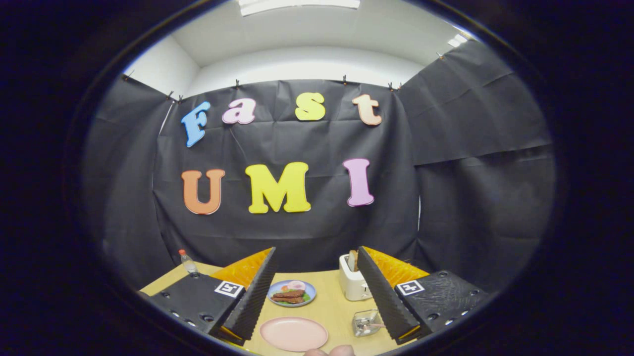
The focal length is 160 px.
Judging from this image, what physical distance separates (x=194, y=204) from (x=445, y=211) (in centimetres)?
145.6

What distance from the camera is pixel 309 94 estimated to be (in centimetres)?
92.8

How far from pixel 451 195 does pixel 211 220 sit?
135.1 centimetres

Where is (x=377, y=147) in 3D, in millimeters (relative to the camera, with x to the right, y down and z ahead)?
(347, -243, 925)

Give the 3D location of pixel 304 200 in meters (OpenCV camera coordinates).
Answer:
(-0.092, 0.116, 0.851)

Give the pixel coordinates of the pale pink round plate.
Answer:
[293, 333]

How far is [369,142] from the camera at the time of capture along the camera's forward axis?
94.1cm

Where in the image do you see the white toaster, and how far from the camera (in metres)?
[352, 286], 0.403 metres

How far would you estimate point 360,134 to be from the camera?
95.5 cm

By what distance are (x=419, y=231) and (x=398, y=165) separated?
52.0 cm

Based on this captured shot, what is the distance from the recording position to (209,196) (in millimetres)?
753

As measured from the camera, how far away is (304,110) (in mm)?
912

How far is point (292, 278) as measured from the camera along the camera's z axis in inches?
24.92

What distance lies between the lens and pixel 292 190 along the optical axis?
0.849 meters

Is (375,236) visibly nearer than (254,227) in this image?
No

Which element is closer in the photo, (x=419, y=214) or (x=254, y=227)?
(x=254, y=227)

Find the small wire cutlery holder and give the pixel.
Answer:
[365, 322]

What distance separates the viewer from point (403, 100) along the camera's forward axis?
965 mm

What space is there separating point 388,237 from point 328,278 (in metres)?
0.461

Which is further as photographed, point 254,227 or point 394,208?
point 394,208
